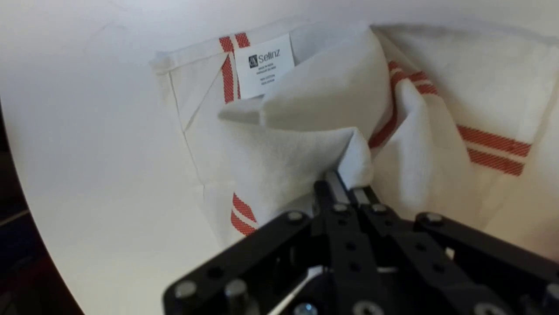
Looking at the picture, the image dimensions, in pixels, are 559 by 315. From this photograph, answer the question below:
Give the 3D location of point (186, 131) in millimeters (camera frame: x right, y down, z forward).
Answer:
(-90, -27, 307)

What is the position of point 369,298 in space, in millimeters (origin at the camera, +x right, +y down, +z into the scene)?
(21, 32, 75)

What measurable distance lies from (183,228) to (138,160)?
0.086 meters

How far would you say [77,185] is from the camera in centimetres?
36.9

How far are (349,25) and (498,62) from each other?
0.109 m

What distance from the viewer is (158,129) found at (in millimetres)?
315

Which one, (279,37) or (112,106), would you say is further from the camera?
(112,106)

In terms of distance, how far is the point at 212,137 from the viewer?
0.986 ft

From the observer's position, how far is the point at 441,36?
0.231 m

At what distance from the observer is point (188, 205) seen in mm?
335

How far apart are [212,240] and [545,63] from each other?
31.9cm

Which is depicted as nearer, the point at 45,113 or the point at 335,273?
the point at 335,273

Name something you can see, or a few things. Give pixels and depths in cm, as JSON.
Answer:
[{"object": "white label", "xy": [264, 65], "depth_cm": 26.7}]

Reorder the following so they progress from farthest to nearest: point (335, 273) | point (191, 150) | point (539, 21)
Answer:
point (191, 150), point (539, 21), point (335, 273)

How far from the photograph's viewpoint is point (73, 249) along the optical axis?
40.6 centimetres

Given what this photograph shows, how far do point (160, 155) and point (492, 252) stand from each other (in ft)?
0.959

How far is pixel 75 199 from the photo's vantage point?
0.377 m

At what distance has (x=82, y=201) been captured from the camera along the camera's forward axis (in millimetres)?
375
